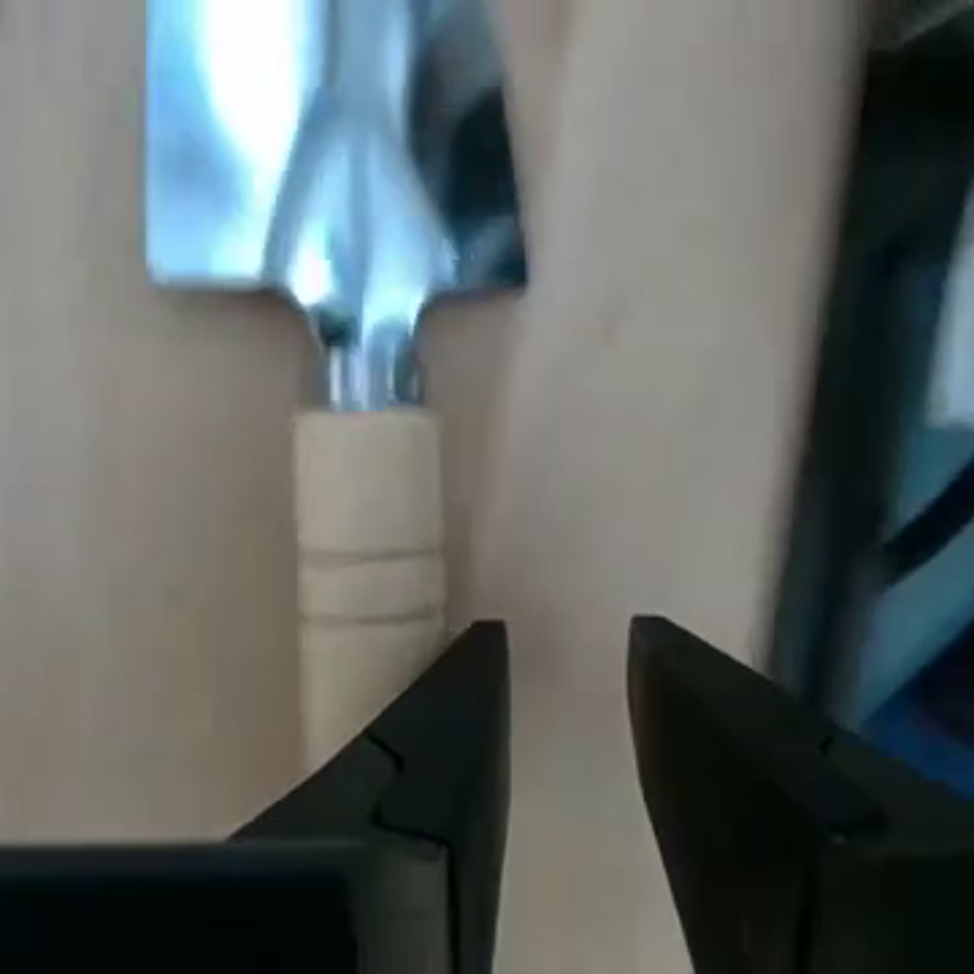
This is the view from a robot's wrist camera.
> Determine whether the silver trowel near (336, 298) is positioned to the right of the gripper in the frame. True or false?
False.
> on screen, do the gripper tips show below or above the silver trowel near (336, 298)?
In the picture, the gripper tips are below the silver trowel near (336, 298).
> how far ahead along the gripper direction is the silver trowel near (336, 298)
That'd be 0.011m.
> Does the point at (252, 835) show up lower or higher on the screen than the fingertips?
The point at (252, 835) is lower in the image.
